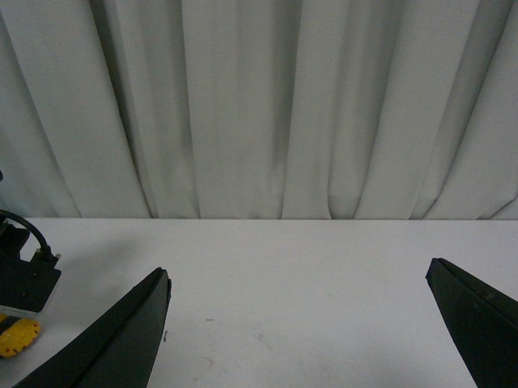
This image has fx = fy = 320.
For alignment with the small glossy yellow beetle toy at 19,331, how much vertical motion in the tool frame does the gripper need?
0.236 m down
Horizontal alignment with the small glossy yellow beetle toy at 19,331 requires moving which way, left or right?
Left
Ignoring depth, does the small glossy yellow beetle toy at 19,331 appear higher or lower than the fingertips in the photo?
Lower
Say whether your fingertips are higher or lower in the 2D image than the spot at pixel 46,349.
Higher
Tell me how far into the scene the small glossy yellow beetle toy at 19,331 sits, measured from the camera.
Approximately 0.354 m
